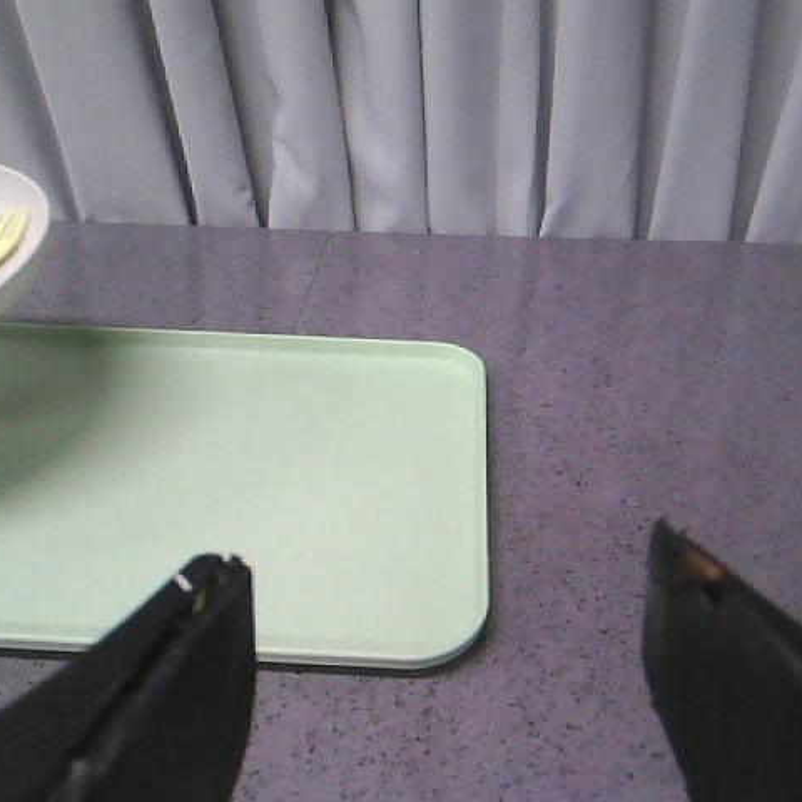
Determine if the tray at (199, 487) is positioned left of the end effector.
Yes.
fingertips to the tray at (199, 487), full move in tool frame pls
0.125 m left, 0.134 m down and 0.289 m forward.
